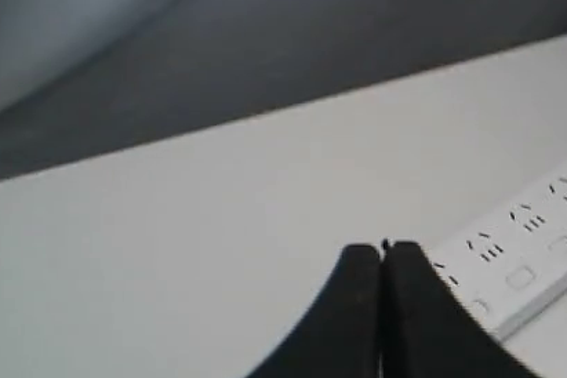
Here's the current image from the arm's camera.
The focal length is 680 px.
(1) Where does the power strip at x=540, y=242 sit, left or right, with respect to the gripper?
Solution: Right.
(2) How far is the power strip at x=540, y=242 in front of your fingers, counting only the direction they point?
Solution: 32.3 centimetres.
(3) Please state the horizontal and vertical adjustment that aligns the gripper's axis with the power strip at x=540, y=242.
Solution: Right by 11.5 centimetres, then down by 16.5 centimetres.
